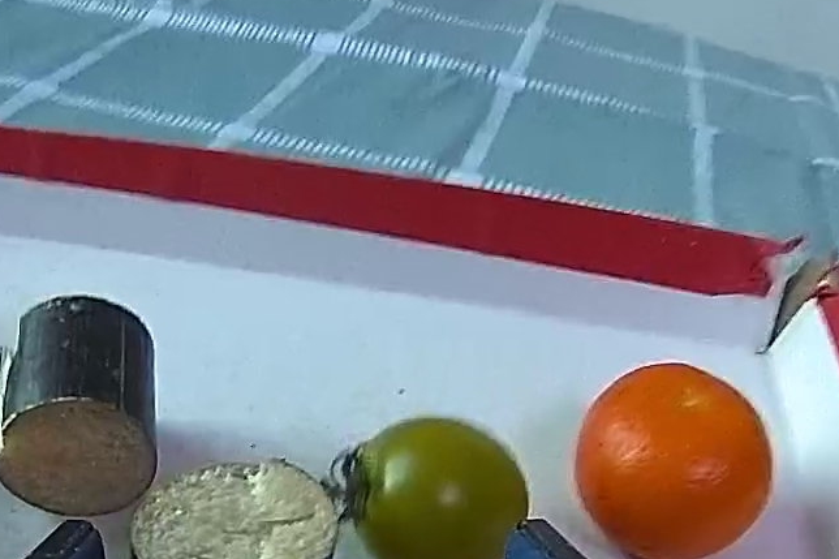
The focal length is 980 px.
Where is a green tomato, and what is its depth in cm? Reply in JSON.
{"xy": [435, 499], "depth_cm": 17.3}
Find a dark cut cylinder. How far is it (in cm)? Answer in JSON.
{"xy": [73, 424], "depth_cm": 18.2}
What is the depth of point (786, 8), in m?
0.92
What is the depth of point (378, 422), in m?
0.23
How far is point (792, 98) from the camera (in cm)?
47.2
